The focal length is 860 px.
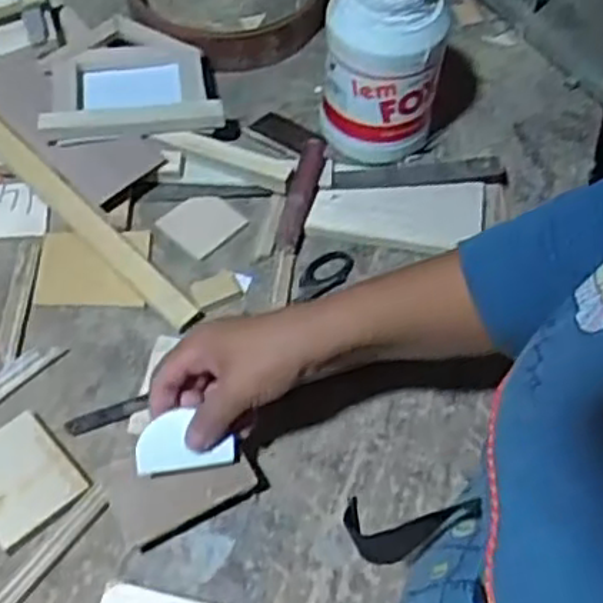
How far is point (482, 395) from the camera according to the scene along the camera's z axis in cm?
63.1

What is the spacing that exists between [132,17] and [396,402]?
0.439m

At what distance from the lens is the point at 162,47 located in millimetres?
784

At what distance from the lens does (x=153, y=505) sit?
0.550m

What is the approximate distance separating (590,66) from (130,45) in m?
0.423

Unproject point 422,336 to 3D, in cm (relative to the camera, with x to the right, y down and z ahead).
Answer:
(7.2, 2.1, 51.7)

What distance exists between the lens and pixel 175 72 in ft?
2.582

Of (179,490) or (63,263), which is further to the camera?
(63,263)

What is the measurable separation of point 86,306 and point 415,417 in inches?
10.48

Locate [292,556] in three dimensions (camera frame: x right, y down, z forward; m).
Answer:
(-0.006, 0.169, 0.566)

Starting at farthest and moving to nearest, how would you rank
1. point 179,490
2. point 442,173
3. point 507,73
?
point 507,73 → point 442,173 → point 179,490

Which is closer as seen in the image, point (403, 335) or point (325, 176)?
point (403, 335)

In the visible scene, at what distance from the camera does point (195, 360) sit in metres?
0.537

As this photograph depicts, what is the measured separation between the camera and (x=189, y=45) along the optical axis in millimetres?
784

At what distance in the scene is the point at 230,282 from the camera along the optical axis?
672 mm

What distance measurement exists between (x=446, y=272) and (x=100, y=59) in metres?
0.422

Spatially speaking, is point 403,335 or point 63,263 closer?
point 403,335

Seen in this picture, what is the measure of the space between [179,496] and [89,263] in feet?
0.732

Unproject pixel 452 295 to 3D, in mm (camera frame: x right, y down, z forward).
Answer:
(89, -4, 512)

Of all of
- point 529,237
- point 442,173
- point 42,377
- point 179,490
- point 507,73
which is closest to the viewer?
point 529,237

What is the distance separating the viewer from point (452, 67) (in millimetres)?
801

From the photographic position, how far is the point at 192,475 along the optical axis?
21.83 inches

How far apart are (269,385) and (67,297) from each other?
234mm
